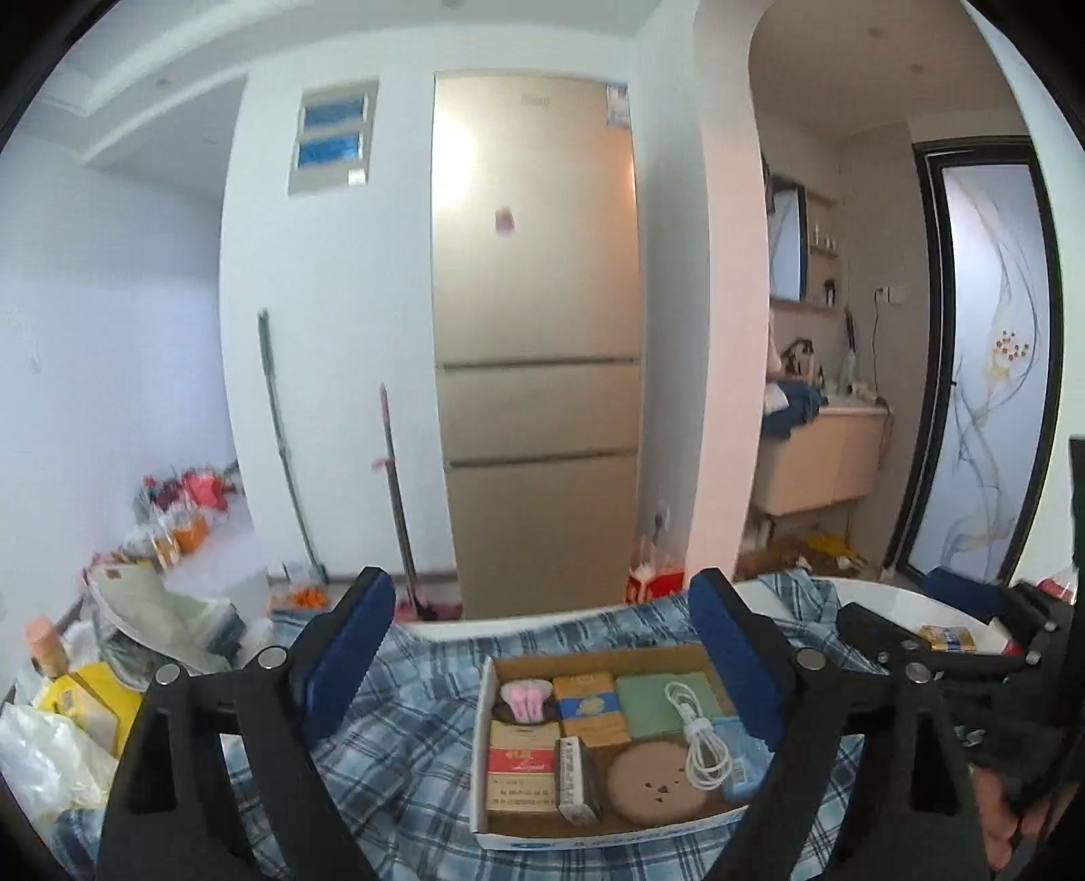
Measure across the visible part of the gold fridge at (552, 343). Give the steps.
True size ≈ 51.9 cm
Edge pixels: (435, 348), (641, 340)
Size in the image = √((641 - 435)² + (348 - 340)²) = 206 px
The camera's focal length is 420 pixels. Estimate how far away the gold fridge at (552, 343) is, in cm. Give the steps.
Distance from the camera = focal length × true size / size in the image = 420 × 51.9 / 206 = 105.8 cm
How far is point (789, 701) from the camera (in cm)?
6.3
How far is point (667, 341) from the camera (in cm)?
140.8
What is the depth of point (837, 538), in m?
1.882
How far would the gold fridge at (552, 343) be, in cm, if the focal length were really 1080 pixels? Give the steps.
Distance from the camera = focal length × true size / size in the image = 1080 × 51.9 / 206 = 272.1 cm
